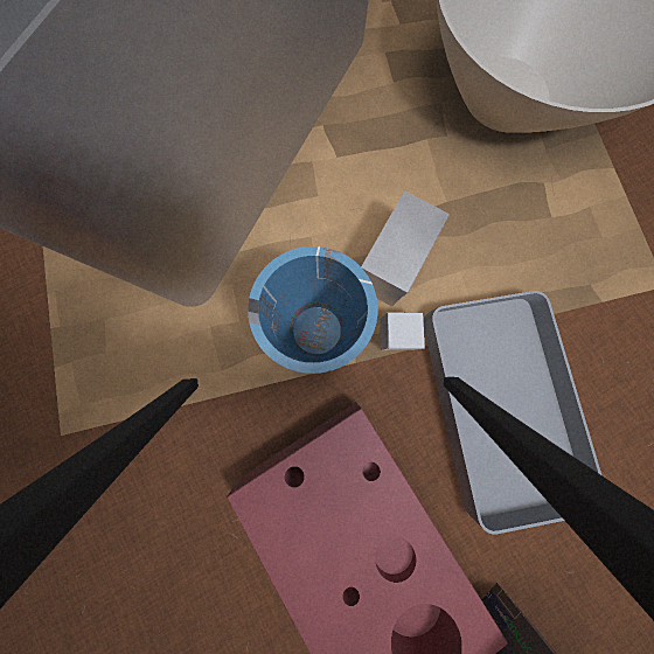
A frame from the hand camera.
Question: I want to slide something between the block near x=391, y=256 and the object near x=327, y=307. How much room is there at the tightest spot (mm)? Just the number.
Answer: 18

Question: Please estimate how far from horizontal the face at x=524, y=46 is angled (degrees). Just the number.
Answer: 45

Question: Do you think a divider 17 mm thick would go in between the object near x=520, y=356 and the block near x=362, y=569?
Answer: yes

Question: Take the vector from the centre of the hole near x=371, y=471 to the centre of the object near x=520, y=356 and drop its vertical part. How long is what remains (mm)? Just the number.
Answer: 109

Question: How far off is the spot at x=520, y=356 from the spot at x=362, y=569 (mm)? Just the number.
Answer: 180

